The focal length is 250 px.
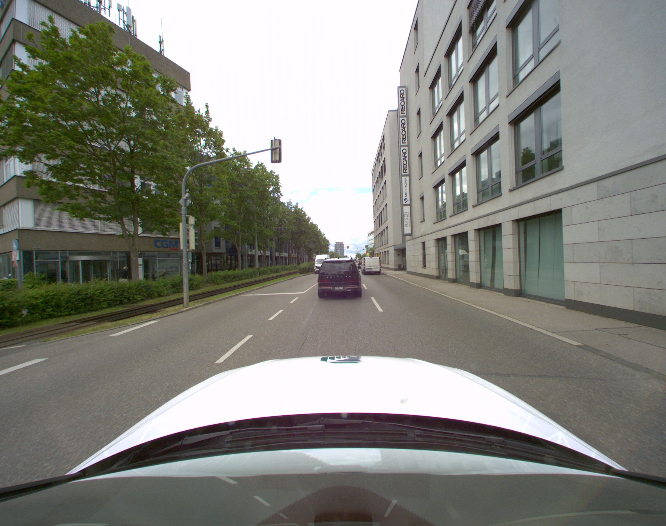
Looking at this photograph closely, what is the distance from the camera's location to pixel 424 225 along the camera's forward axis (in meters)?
19.2

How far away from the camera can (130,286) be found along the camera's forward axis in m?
12.2

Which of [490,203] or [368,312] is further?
[490,203]

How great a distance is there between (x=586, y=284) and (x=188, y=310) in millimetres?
12214

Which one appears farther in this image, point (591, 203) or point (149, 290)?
point (149, 290)

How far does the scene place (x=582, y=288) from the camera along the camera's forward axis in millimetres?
6446

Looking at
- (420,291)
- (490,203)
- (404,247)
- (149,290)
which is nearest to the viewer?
(490,203)

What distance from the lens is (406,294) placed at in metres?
11.0

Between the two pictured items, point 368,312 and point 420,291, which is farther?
point 420,291

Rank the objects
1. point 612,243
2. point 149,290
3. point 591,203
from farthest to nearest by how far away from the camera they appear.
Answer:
point 149,290, point 591,203, point 612,243

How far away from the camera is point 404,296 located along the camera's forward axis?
10.4 meters

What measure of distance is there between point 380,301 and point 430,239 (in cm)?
1067

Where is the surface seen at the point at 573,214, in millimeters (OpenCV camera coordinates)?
(6265, -1235, 6632)

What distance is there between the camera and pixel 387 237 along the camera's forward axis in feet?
127

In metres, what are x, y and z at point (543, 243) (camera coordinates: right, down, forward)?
(6.78, -0.58, 8.21)

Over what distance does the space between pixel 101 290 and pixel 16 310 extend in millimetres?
2913

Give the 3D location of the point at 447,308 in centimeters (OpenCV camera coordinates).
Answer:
(340, 145, 772)

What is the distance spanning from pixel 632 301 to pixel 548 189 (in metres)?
3.61

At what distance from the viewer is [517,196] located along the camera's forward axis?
344 inches

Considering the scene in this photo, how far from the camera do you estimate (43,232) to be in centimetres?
1662

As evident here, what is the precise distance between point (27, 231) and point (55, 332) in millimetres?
15787

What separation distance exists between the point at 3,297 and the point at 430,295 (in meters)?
14.3

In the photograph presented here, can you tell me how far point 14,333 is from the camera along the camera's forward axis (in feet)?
23.0
